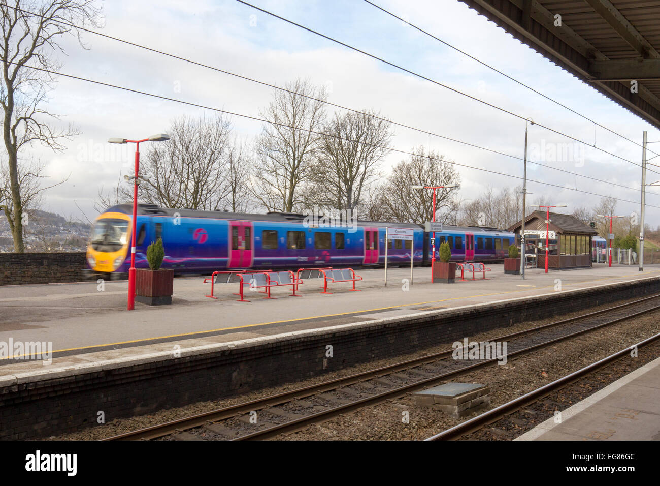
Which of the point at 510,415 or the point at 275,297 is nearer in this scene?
the point at 510,415

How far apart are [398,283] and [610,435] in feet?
52.7

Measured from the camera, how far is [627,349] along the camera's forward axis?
11.9 meters

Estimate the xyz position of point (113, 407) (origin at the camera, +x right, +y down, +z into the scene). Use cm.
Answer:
(-283, 216, 696)

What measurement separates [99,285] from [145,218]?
3.41 m

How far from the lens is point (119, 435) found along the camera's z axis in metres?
6.23

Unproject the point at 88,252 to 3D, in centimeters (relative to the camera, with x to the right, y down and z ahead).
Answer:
(-905, 35, 1992)

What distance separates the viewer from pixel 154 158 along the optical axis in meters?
38.6

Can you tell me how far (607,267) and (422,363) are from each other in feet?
134

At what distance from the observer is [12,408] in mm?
6086

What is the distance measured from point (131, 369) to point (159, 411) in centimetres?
79

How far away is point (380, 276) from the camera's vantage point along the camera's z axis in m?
25.3

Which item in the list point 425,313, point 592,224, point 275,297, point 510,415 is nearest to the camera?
point 510,415

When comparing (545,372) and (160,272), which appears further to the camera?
(160,272)

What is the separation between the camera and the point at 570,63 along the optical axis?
936cm

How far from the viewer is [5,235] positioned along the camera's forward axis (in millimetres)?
25094

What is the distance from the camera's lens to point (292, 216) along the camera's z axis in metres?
26.1

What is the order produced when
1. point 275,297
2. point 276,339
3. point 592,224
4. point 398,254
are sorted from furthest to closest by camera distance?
1. point 592,224
2. point 398,254
3. point 275,297
4. point 276,339

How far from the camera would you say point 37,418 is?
248 inches

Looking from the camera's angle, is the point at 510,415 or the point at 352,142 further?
the point at 352,142

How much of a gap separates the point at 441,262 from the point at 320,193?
19626 millimetres

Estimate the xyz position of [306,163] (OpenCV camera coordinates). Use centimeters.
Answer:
(-175, -597, 4022)

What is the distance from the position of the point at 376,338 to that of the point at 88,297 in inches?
333
